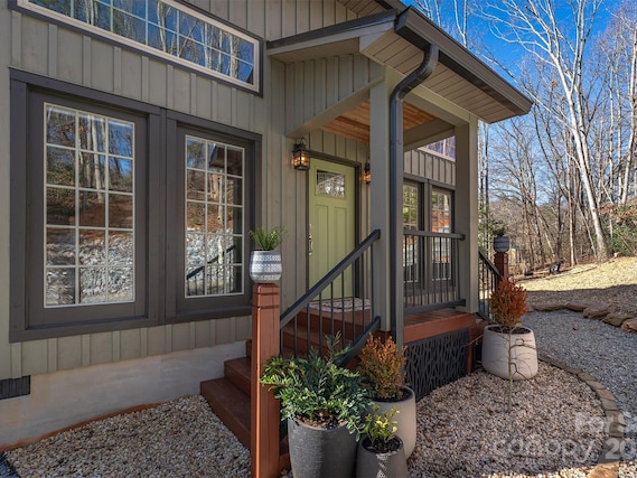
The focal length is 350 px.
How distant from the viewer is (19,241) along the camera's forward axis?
2638 mm

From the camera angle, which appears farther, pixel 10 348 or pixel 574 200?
pixel 574 200

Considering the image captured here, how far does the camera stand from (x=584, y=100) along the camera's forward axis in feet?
38.6

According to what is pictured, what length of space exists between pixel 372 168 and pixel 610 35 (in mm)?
13294

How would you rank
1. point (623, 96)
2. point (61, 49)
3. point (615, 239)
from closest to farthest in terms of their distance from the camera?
point (61, 49) → point (615, 239) → point (623, 96)

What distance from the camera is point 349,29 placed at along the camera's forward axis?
111 inches

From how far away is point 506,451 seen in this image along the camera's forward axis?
7.61ft

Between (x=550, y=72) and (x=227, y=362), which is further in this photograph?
(x=550, y=72)

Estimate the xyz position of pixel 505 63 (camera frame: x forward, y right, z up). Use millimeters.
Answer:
(12036, 6514, 6109)

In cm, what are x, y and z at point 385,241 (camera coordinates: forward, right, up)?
(284, 55, -2)

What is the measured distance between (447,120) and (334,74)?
1.30 metres

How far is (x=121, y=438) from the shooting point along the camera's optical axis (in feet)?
8.86

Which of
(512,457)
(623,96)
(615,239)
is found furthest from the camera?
(623,96)

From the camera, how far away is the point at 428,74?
106 inches

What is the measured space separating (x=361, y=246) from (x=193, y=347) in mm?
1878

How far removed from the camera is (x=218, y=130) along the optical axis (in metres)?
3.55

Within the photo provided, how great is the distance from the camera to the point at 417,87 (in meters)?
3.09

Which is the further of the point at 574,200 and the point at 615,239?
the point at 574,200

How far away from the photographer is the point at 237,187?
3.79 metres

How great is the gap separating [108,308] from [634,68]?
1429 cm

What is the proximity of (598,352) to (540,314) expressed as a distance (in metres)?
2.00

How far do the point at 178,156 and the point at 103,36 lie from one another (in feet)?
3.53

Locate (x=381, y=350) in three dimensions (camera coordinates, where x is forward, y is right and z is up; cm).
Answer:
(234, 42, -75)
